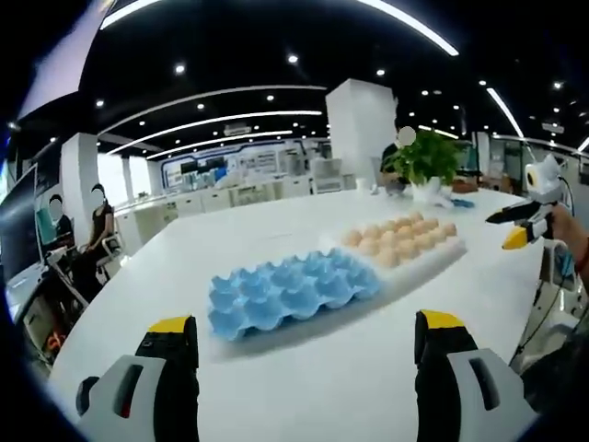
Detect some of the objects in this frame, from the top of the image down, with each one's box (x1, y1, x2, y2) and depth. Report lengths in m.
green potted plant: [384, 131, 461, 205], 0.635 m
white cabinet: [200, 190, 231, 213], 2.562 m
brown egg: [380, 220, 397, 233], 0.412 m
brown egg: [412, 221, 430, 235], 0.378 m
white egg tray: [320, 223, 468, 300], 0.265 m
brown egg: [443, 224, 457, 237], 0.352 m
brown egg: [364, 225, 382, 239], 0.395 m
brown egg: [397, 226, 414, 240], 0.367 m
brown egg: [430, 227, 446, 243], 0.335 m
brown egg: [341, 229, 363, 248], 0.377 m
brown egg: [379, 231, 398, 248], 0.352 m
brown egg: [415, 233, 435, 250], 0.316 m
brown egg: [358, 238, 379, 256], 0.335 m
brown egg: [397, 239, 420, 261], 0.300 m
brown egg: [375, 247, 399, 268], 0.291 m
blue egg tray: [209, 249, 381, 341], 0.242 m

